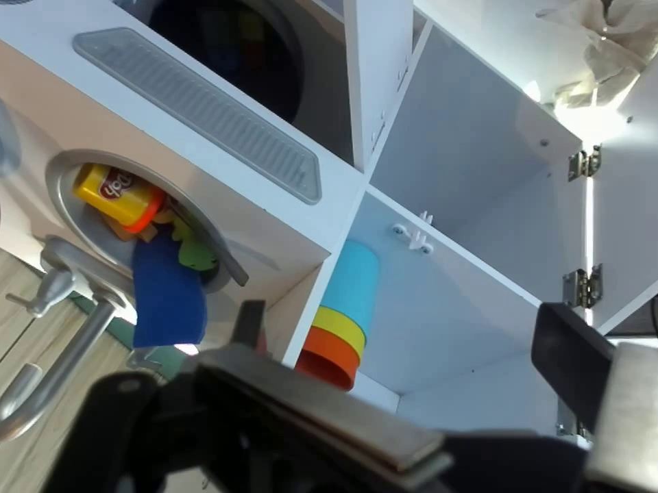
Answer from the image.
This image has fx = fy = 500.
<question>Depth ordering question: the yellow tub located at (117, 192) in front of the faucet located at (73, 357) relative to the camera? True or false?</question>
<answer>true</answer>
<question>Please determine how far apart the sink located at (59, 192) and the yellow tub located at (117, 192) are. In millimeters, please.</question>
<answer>64</answer>
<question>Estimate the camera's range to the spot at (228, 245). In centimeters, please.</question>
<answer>37.9</answer>
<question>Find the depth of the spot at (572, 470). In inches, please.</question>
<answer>3.2</answer>
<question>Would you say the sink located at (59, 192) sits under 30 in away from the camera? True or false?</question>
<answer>true</answer>
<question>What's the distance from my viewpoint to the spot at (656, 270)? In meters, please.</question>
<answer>0.401</answer>
